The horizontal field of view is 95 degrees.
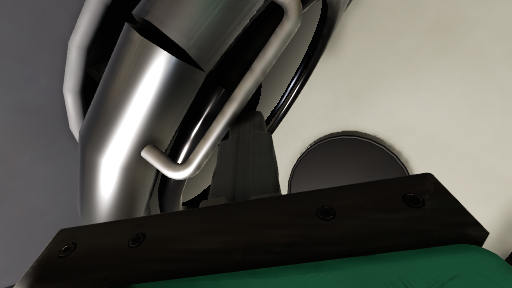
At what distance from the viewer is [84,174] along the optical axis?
15.6 cm

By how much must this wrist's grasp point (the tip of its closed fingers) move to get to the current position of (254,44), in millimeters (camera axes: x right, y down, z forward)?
(3, -64, 28)

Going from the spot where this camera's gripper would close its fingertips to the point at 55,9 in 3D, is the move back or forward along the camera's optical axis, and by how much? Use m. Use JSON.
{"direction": "forward", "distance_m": 0.039}

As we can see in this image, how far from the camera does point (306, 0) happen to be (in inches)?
7.98

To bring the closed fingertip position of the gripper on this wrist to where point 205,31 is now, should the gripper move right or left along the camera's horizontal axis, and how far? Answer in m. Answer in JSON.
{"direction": "left", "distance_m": 0.024}

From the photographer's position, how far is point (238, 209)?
0.214 ft

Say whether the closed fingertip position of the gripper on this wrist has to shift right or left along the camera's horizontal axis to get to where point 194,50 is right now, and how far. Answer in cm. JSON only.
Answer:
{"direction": "left", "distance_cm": 3.0}

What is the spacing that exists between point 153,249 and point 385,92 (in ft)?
2.546

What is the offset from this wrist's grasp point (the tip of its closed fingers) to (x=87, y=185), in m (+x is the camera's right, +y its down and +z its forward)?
(-0.110, 0.040, 0.006)

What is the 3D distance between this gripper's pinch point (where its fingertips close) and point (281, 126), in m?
0.640

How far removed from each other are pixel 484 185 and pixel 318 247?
79.2cm

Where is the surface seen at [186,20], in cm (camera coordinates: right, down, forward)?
(-3.7, -6.6, 12.6)

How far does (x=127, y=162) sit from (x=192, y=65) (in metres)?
0.072

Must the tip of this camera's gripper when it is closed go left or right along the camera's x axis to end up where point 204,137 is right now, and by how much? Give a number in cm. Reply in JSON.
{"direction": "left", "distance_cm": 2.6}

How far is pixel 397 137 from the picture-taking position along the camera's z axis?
67.2 centimetres

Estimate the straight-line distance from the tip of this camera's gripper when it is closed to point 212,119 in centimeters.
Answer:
4.9

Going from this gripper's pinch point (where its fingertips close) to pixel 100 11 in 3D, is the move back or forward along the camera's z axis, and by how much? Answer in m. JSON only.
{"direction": "forward", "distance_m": 0.059}

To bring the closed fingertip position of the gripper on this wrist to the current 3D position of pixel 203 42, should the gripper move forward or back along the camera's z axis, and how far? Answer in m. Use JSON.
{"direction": "back", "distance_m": 0.019}

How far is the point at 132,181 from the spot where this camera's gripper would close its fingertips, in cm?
8.9

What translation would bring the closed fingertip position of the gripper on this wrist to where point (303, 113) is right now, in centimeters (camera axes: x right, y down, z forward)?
(15.9, -8.7, 61.3)
